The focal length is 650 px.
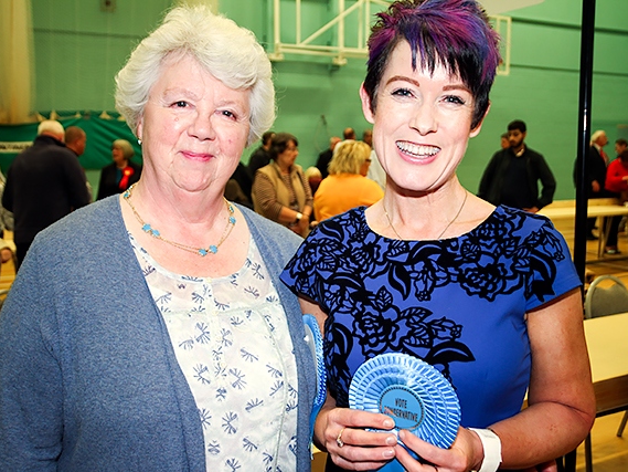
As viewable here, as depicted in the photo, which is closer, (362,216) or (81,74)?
(362,216)

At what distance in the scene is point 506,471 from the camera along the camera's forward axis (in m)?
1.39

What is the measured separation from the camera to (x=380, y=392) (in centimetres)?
126

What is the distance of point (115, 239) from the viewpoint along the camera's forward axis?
1.41m

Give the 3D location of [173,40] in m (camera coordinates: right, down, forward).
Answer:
(-0.31, -0.43, 1.43)

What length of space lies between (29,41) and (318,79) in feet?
15.0

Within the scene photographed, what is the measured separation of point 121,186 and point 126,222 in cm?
529

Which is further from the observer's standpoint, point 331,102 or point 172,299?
point 331,102

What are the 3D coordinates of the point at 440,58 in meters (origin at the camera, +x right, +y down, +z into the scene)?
(0.26, -0.36, 1.30)

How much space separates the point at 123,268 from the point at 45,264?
0.50 feet

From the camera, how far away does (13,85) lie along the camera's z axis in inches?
340

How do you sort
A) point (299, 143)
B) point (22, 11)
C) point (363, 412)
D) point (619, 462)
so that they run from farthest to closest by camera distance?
point (299, 143) → point (22, 11) → point (619, 462) → point (363, 412)

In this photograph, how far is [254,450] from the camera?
1.38m

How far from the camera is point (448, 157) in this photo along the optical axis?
4.42ft

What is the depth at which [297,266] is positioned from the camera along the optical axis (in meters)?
1.52

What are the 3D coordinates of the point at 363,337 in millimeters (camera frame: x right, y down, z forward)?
(104, 212, 1350)

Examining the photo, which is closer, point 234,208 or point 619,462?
point 234,208

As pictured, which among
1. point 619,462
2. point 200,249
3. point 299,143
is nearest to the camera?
point 200,249

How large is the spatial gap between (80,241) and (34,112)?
27.3 feet

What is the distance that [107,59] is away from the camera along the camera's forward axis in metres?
9.18

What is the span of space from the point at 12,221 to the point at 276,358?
4.70 metres

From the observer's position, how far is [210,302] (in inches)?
56.0

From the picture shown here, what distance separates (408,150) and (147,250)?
24.2 inches
